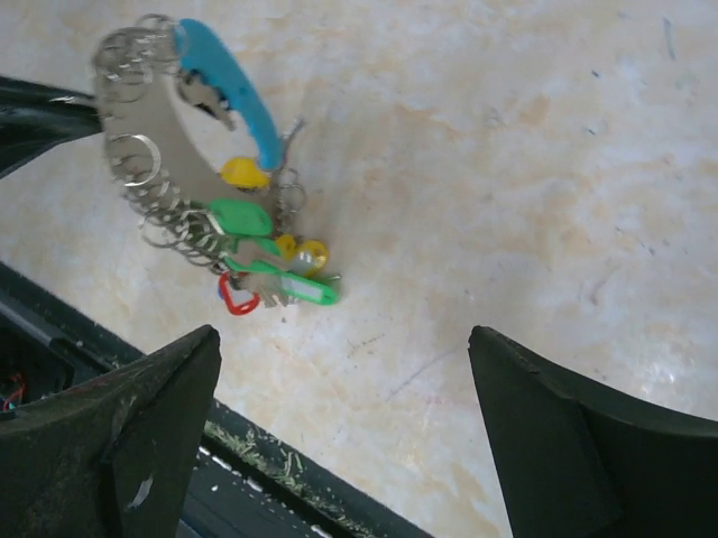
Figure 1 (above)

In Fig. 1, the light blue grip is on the left.
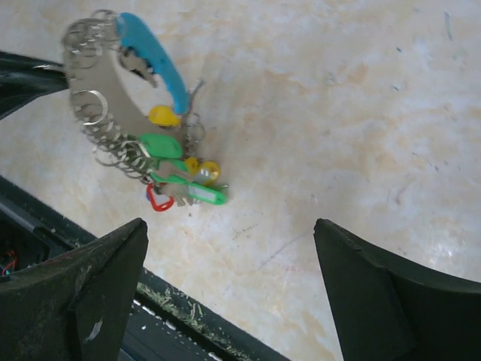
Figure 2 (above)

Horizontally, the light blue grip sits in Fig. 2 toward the left.
